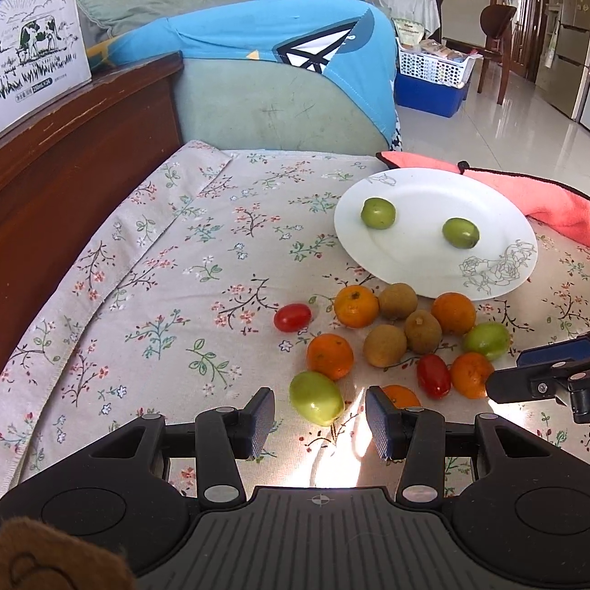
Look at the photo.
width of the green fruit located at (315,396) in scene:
0.035 meters
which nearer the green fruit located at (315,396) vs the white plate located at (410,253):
the green fruit
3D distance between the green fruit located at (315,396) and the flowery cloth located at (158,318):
0.152 meters
